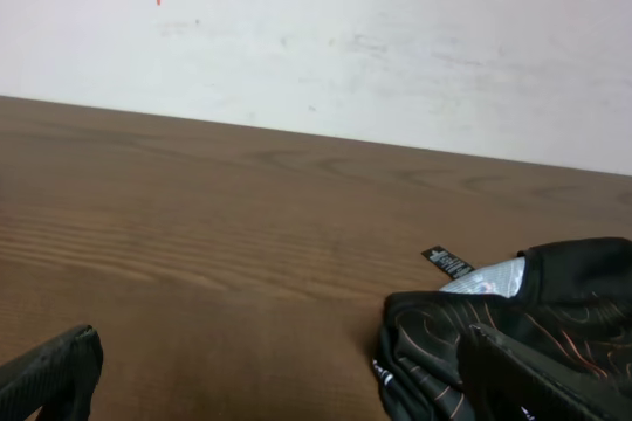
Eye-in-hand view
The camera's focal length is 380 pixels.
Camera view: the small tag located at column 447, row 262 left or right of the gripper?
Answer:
right
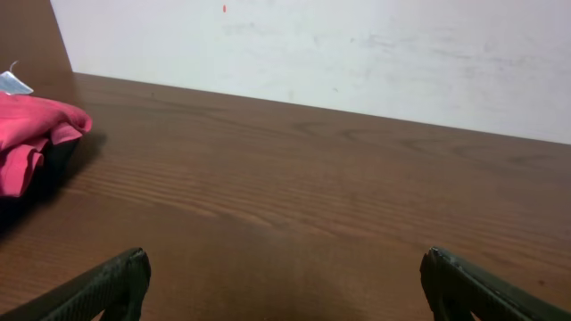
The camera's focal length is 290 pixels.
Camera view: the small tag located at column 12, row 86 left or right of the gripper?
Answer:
left
